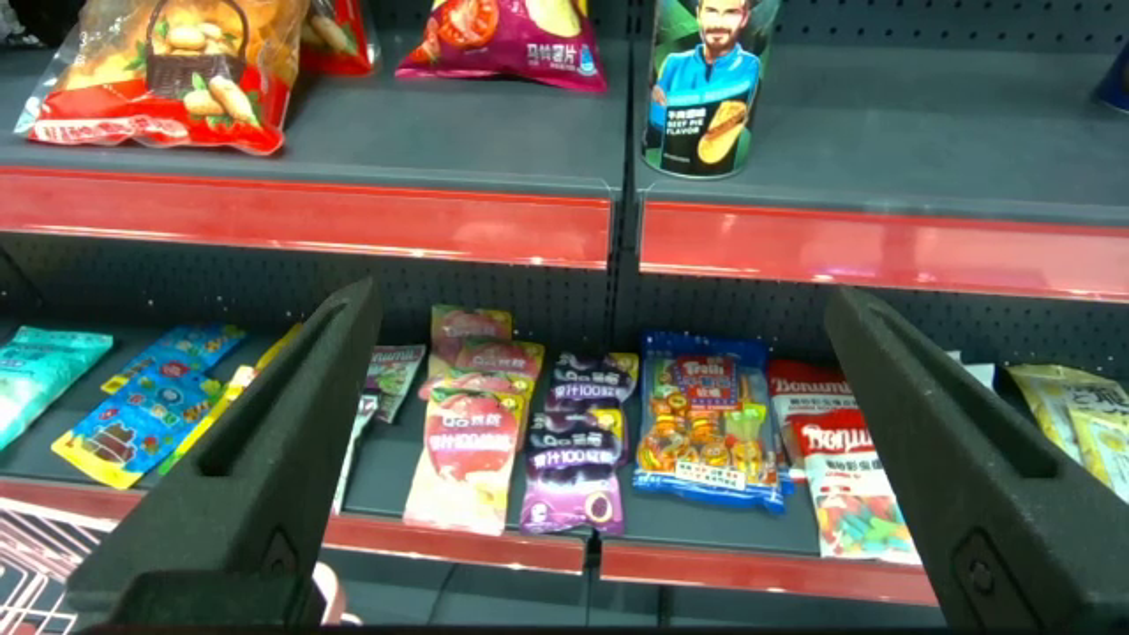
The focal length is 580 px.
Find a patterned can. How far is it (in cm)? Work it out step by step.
Pixel: (711, 32)
Edge pixels: (652, 79), (759, 91)
Apparent span = sqrt((759 - 652)^2 + (91 - 79)^2) = 108 px
Real span ≈ 5.9 cm
Distance from the camera = focal length * real span / apparent span = 580 * 5.9 / 108 = 31.7 cm
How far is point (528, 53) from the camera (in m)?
0.44
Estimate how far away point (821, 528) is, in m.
0.61
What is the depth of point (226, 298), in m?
0.82
